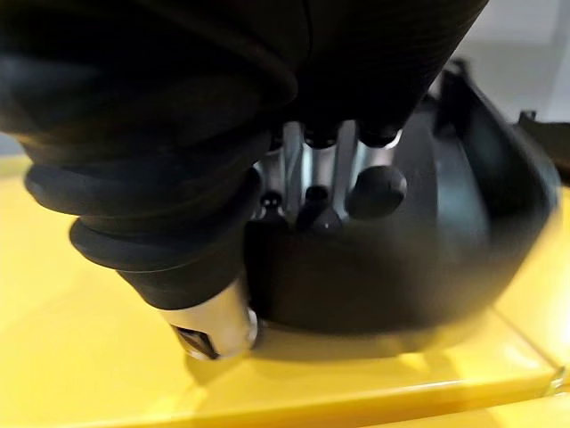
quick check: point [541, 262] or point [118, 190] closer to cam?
point [118, 190]
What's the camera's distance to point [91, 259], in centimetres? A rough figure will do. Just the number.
6
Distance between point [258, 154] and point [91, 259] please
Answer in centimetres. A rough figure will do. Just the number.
5
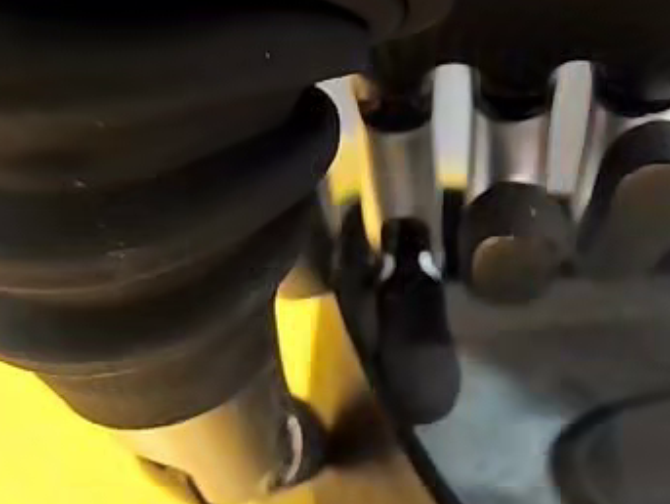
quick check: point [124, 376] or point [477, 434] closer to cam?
point [124, 376]
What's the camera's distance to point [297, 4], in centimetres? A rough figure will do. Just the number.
6
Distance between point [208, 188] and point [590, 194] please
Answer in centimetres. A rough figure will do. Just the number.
8
